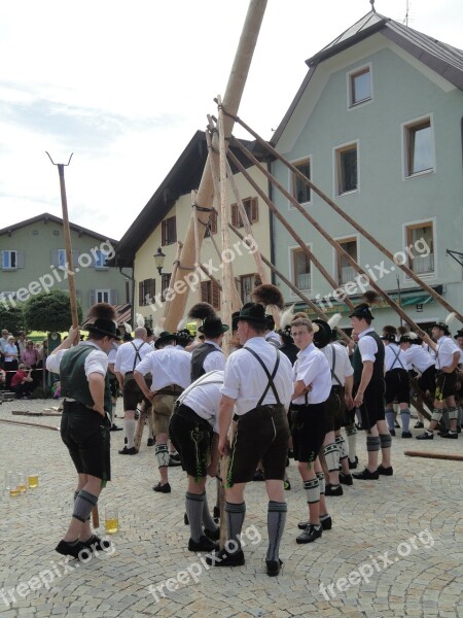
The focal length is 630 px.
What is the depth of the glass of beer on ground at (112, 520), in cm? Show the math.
Edges: (110, 506), (111, 534)
True size ≈ 24.1 cm
Apparent size = √((111 - 110)² + (534 - 506)²) = 28 px
Distance = focal length · true size / apparent size = 630 · 24.1 / 28 = 542.2 cm
